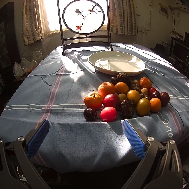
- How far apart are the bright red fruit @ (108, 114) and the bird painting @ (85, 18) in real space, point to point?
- around 0.641 m
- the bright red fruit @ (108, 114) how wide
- around 0.034 m
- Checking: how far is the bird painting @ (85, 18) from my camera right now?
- around 0.455 m
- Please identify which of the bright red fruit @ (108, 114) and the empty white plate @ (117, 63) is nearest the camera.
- the bright red fruit
